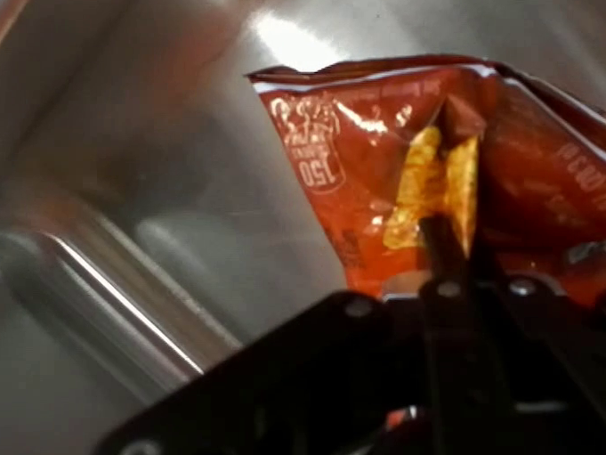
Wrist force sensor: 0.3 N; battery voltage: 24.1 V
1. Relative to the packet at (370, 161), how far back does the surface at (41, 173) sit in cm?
The surface at (41, 173) is farther by 12.9 centimeters.
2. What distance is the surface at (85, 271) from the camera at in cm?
The depth is 30.4 centimeters.
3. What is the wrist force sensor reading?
0.3 N
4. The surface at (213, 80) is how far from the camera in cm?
Its depth is about 26.0 centimeters.
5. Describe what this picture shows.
A black gripper is at a shiny red snack packet with yellow-orange markings, over a grey metal surface.
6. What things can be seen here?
A red snack packet, a black gripper and a shiny metal surface with a raised ridge.
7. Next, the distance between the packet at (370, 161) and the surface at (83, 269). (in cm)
About 19.3 centimeters, straight-line.
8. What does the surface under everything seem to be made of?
Shiny metal
